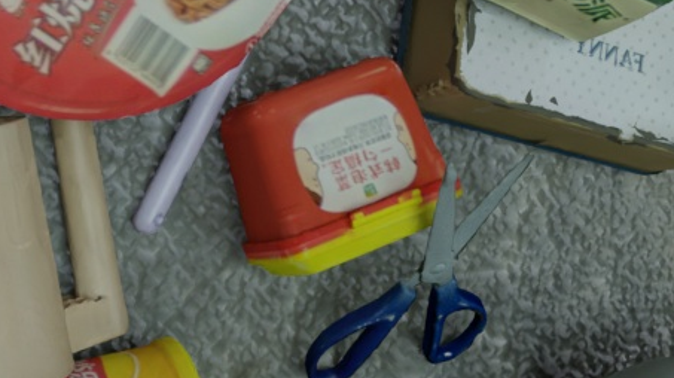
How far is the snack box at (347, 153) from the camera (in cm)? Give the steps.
Endpoints: (241, 220), (442, 154)
Real size ≈ 9.4 cm
Size in pixels = √((442 - 241)² + (220 - 154)²) = 212 px
Focal length ≈ 1370 px
Distance = focal length × real size / size in pixels = 1370 × 9.4 / 212 = 60.7 cm
